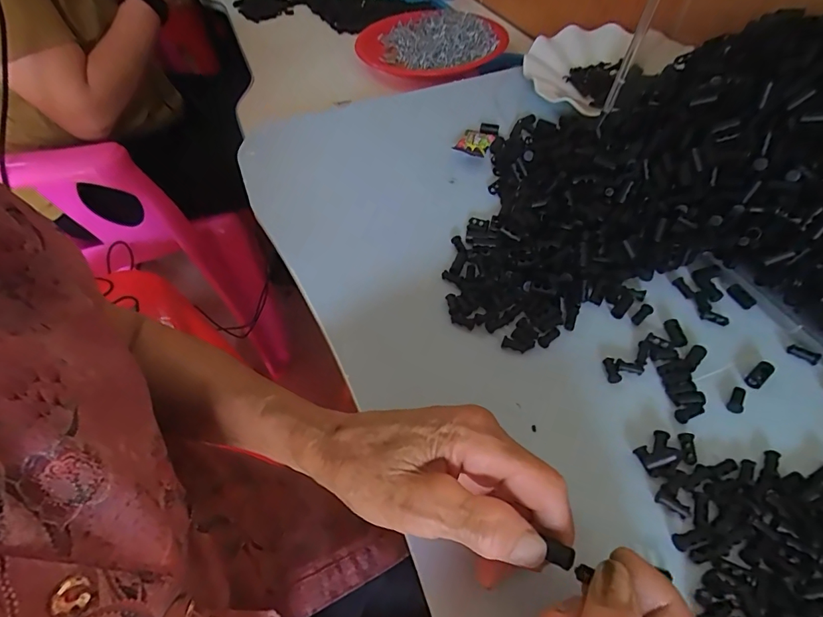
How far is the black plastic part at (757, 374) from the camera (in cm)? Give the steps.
Edges: (770, 362), (749, 386)
Real size ≈ 2.0 cm
Apparent size = √((770 − 749)² + (386 − 362)²) = 32 px
Focal length ≈ 460 px
Distance = focal length × real size ÷ apparent size = 460 × 2.0 ÷ 32 = 28.8 cm
